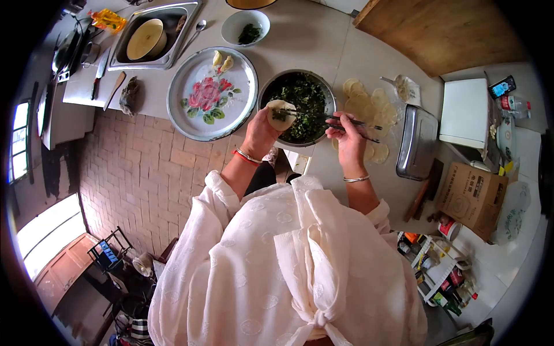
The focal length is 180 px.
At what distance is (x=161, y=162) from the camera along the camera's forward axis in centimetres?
128.1

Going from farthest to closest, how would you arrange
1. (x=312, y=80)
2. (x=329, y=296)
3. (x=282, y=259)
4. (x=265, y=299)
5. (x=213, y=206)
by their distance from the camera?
(x=312, y=80), (x=213, y=206), (x=282, y=259), (x=265, y=299), (x=329, y=296)

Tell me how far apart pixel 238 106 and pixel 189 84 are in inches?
7.99

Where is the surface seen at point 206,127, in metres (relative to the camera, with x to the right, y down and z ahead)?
(-0.247, -0.151, 0.528)

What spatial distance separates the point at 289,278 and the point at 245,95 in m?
0.51

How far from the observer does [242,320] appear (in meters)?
0.13

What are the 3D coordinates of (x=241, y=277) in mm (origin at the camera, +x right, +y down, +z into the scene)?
(-44, 111, 164)

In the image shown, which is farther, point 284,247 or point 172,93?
point 172,93

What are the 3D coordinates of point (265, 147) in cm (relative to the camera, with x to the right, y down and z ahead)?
(-4.0, -6.2, 40.7)

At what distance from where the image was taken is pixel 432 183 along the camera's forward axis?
61.1 cm

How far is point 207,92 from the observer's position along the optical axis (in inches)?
19.72

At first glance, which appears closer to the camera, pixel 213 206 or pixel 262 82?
pixel 213 206

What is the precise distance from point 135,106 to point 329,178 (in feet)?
2.61

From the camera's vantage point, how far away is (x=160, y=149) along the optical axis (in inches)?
49.15

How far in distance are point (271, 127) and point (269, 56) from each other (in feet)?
0.85

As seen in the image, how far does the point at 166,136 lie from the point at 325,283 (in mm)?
1523

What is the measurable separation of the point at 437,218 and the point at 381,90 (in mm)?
730

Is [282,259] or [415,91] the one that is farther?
[415,91]

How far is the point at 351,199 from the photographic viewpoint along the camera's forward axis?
0.39m

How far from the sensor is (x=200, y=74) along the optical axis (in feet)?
1.57

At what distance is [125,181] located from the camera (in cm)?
131.1

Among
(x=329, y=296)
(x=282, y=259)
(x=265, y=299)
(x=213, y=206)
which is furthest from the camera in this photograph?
(x=213, y=206)

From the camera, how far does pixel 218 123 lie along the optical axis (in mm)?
527
